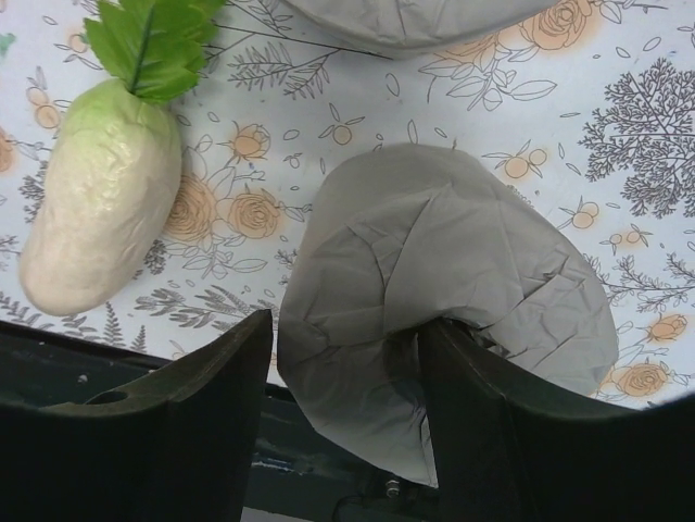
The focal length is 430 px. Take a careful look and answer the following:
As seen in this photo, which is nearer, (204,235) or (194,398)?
(194,398)

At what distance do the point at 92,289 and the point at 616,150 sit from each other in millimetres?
264

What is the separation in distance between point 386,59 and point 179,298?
17.8 cm

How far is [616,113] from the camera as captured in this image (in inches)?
7.91

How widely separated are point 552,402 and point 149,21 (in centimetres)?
17.9

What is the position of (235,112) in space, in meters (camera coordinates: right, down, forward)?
(-0.056, -0.076, 0.210)

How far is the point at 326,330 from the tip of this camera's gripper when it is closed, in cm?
1.7

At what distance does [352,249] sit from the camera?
0.13 m

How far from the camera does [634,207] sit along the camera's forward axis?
220mm

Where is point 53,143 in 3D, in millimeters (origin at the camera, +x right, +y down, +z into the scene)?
(-155, -65, 222)

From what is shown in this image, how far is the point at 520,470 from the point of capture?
6.2 centimetres

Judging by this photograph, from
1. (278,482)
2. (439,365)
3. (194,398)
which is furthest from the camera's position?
(278,482)

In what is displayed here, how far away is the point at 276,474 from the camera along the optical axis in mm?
323

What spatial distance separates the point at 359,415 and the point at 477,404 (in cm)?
7.0

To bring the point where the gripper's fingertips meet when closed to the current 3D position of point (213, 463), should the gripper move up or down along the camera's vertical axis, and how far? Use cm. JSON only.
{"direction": "down", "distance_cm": 2.1}

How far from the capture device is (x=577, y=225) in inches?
8.89

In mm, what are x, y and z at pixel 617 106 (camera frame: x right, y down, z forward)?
(127, -75, 200)

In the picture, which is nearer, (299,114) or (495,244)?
(495,244)

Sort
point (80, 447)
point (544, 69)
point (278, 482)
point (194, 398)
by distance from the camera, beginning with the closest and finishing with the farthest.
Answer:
point (80, 447) → point (194, 398) → point (544, 69) → point (278, 482)

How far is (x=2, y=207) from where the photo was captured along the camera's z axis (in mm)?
239

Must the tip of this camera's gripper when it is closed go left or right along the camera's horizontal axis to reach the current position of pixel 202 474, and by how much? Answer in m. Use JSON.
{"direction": "left", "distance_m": 0.026}

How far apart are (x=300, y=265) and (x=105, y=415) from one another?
0.274 ft

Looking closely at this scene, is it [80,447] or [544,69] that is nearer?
[80,447]

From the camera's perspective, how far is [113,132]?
0.561 feet

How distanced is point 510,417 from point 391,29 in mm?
82

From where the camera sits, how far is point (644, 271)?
235 millimetres

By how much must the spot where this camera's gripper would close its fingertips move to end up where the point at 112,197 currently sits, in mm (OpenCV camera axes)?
(-98, -48, 29)
